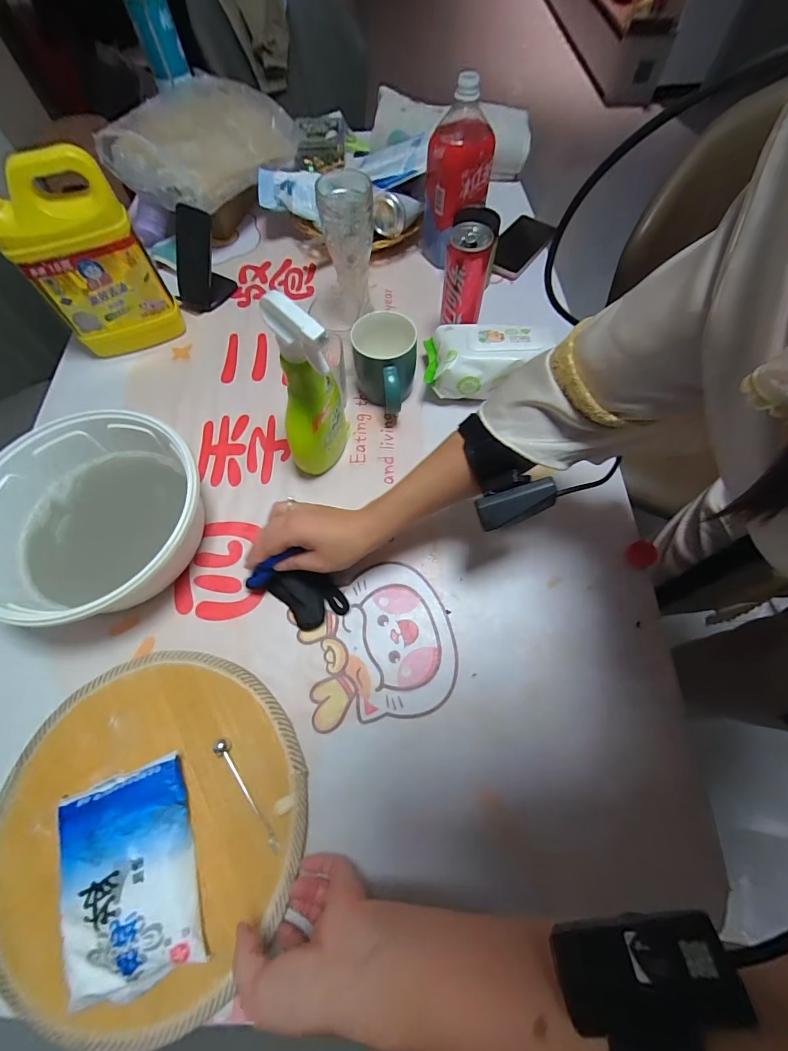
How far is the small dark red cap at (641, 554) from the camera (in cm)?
45.4
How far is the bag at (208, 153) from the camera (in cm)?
66.2
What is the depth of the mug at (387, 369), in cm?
52.0
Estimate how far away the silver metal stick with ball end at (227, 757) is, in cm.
35.7
